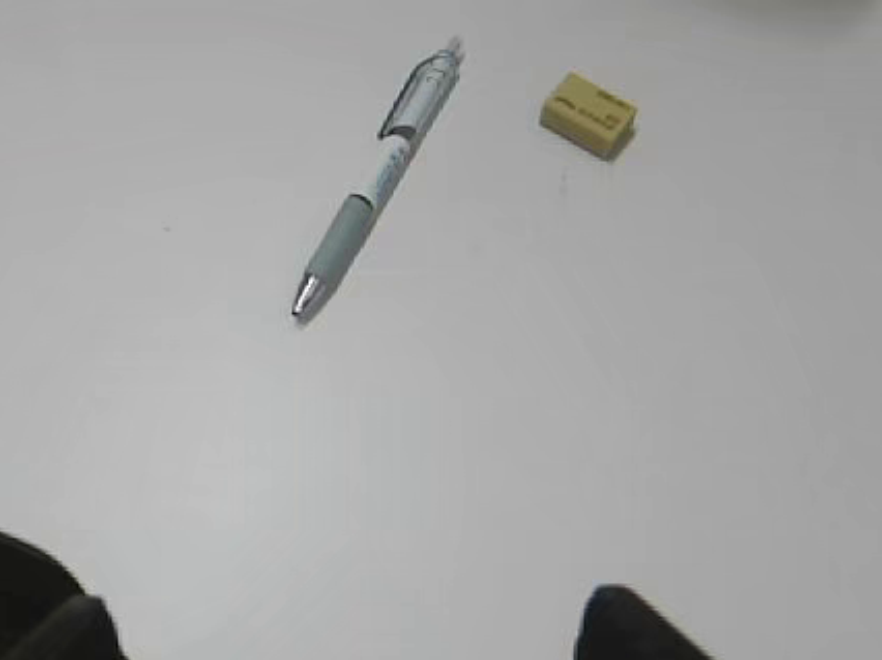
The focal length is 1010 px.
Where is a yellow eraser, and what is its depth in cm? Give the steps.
Position in the image: (582, 112)
Edge pixels: (551, 95), (626, 136)
Size in pixels = √((626 - 551)² + (136 - 95)²) = 85 px
True size ≈ 3.3 cm
Depth = focal length · true size / size in pixels = 1010 · 3.3 / 85 = 39.2 cm
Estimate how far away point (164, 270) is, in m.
0.37
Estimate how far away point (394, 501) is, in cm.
33.7
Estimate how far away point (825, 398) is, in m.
0.36
